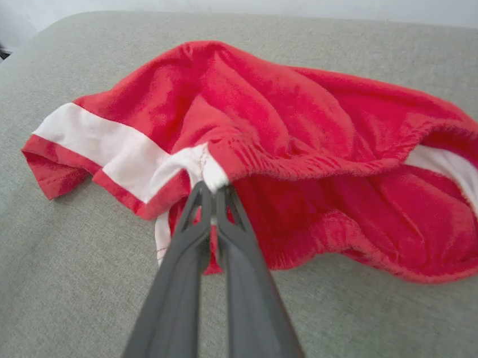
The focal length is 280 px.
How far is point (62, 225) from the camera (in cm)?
21.5
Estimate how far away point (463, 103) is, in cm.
18.9
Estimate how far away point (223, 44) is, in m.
0.191
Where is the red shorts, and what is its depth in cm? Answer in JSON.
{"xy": [295, 121], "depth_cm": 16.6}
